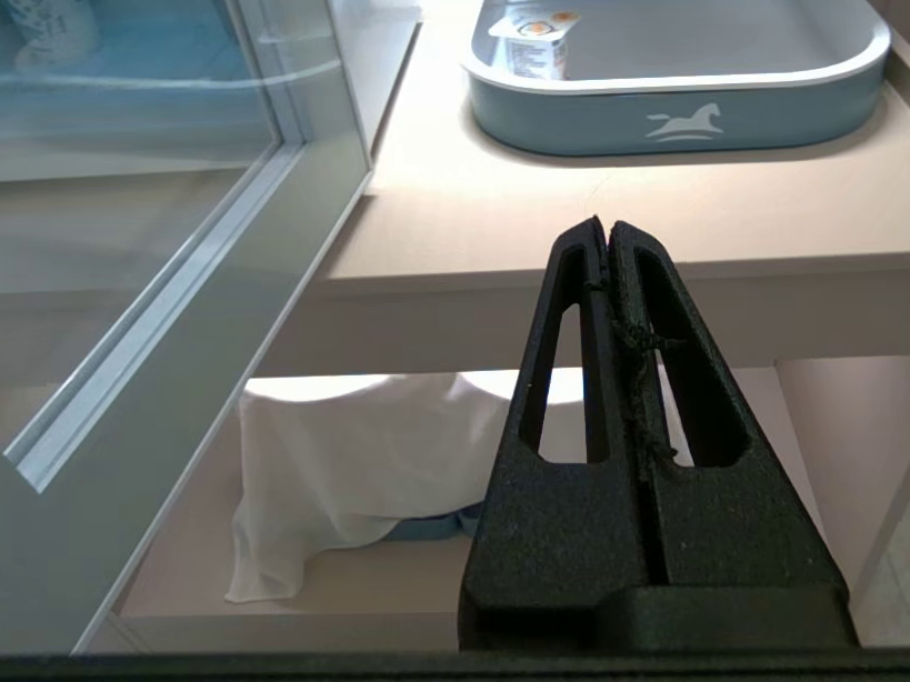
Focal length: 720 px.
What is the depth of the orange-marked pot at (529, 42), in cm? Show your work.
Physical size ≈ 5.6 cm
Endpoints: (497, 38), (565, 47)
Apparent size = √((565 − 497)² + (47 − 38)²) = 69 px
Distance = focal length × physical size / apparent size = 720 × 5.6 / 69 = 58.4 cm
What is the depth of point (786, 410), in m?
0.968
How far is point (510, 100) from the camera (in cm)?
54.6
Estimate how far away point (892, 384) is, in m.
0.637
